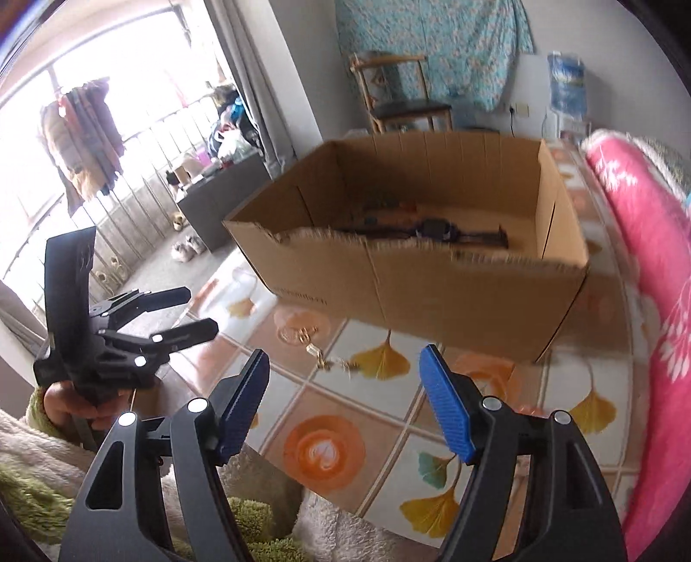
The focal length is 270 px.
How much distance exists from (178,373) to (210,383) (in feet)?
0.215

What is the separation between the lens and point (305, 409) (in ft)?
0.685

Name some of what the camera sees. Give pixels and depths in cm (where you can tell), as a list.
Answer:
- black watch (431,228): 29.4 cm
- box (431,298): 17.4 cm
- pink blanket (648,268)
- bead bracelet (321,363)

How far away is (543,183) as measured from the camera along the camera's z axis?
21.6 centimetres

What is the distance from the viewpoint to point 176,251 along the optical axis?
4.981 feet

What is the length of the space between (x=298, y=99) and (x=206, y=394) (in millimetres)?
1686

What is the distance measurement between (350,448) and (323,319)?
0.134m

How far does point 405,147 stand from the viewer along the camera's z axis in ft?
1.009

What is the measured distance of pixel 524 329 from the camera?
0.484ft

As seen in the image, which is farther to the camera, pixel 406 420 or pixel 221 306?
pixel 221 306

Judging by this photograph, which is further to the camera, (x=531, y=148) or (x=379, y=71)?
(x=379, y=71)

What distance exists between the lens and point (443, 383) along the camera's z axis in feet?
0.279

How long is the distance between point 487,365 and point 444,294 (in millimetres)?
82

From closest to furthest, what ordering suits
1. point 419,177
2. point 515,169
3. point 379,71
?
point 515,169, point 419,177, point 379,71

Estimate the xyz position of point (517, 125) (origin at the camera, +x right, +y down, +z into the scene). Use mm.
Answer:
(1167, -1072, 1241)

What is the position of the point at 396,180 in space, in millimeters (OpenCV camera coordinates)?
(76, -150, 351)

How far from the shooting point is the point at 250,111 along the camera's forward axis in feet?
4.533

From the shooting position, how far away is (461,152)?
0.274 m
